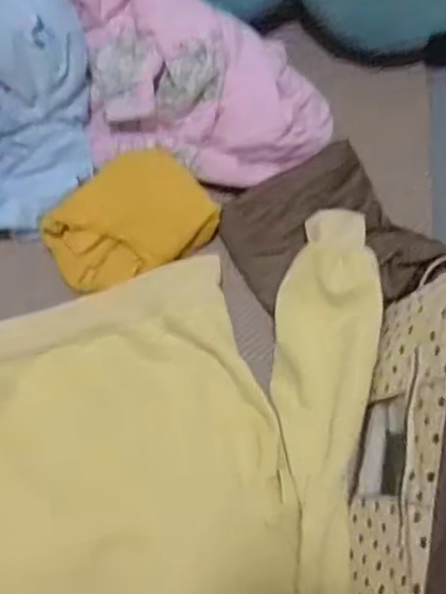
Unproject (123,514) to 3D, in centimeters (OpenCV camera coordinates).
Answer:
(-12.8, 27.8, 78.6)

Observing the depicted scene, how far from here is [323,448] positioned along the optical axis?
2.486ft

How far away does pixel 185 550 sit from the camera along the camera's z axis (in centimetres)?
77.9

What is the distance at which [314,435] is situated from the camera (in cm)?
76.5

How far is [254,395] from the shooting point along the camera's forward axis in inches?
31.18

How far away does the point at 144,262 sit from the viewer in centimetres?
84.8

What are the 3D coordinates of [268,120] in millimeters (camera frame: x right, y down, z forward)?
(62, -245, 874)

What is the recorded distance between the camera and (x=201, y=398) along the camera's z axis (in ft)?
2.632

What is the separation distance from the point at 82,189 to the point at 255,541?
530 millimetres

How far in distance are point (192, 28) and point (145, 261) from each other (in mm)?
323

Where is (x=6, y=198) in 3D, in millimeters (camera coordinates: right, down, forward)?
(-309, -140, 877)

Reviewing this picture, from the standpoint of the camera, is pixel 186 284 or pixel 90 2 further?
pixel 90 2

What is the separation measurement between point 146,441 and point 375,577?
315 mm

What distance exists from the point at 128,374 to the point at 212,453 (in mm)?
148

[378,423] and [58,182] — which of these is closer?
[378,423]

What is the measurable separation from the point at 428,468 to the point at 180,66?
60.2cm

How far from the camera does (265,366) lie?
0.834m

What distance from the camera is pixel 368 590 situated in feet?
2.182

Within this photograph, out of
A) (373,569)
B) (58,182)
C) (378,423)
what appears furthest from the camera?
(58,182)

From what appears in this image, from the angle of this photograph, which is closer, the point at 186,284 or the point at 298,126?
the point at 186,284

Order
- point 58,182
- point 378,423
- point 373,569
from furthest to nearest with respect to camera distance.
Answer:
point 58,182, point 378,423, point 373,569

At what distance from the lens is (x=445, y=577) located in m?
0.554

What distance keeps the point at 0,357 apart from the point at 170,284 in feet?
0.766
